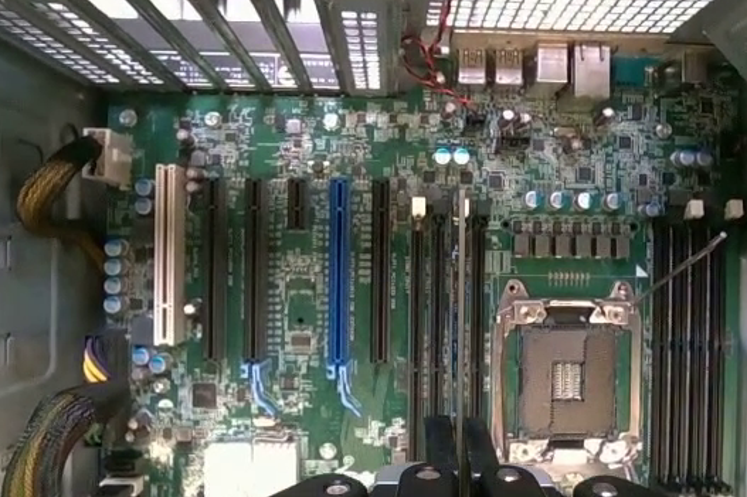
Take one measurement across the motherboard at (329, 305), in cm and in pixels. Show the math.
True size ~ 31.9 cm
Edge pixels: (108, 323), (736, 274)
Size in the image = sqrt((736 - 108)**2 + (323 - 274)**2) = 630 px
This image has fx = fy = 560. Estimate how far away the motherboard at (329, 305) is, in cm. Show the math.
Distance = focal length * true size / size in the image = 560 * 31.9 / 630 = 28.4 cm
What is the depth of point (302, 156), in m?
0.278
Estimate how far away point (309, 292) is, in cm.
27.8
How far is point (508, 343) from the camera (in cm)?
28.1
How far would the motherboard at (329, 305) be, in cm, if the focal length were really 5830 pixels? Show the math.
Distance = focal length * true size / size in the image = 5830 * 31.9 / 630 = 295.2 cm
